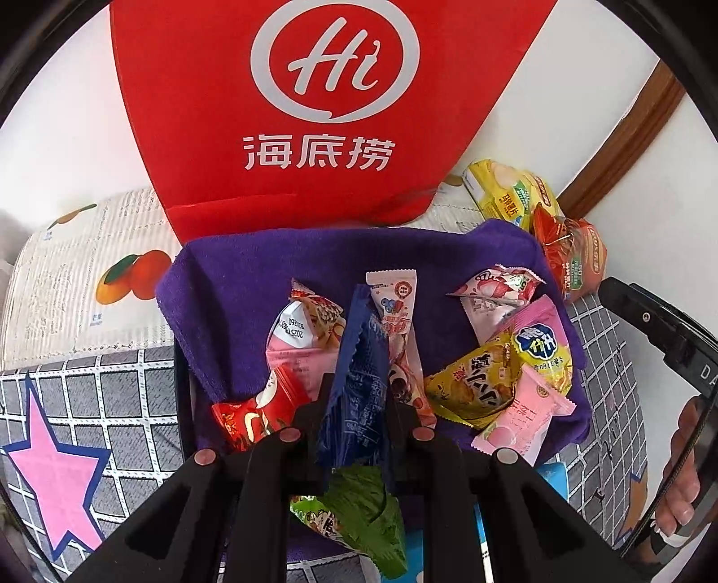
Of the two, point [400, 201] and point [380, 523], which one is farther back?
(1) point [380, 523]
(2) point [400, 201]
(2)
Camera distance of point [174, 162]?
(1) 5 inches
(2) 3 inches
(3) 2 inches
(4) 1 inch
(1)
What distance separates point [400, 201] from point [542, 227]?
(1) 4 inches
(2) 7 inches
(2)
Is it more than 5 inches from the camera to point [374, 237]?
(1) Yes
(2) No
(1)
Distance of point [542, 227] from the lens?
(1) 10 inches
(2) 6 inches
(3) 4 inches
(1)
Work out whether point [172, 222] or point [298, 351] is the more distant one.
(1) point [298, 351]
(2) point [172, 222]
(2)
